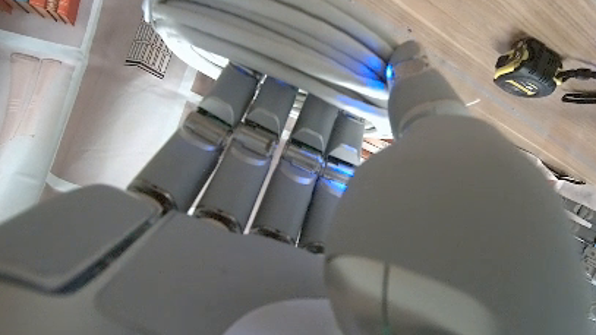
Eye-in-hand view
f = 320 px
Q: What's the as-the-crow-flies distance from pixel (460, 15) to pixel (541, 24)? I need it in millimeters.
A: Approximately 78 mm.
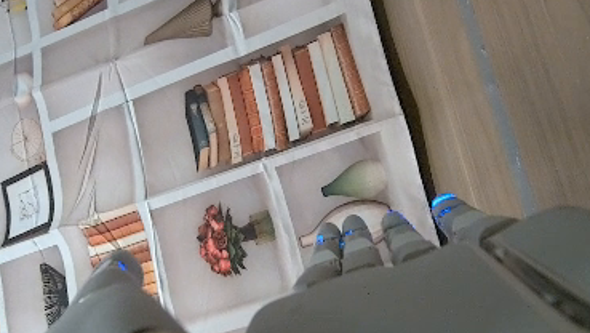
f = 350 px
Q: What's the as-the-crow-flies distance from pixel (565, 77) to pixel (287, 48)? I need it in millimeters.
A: Approximately 381 mm.
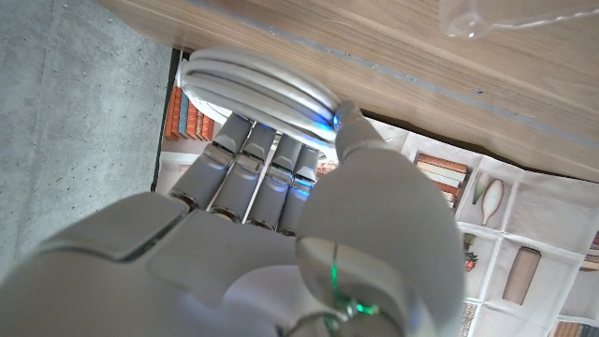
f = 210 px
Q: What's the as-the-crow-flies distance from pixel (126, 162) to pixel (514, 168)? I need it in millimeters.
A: Approximately 1079 mm.
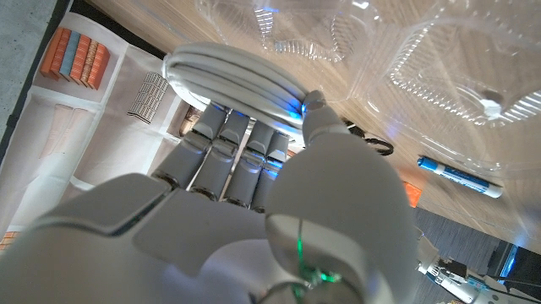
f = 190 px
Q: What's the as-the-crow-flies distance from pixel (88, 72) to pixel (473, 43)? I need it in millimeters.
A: Approximately 690 mm.
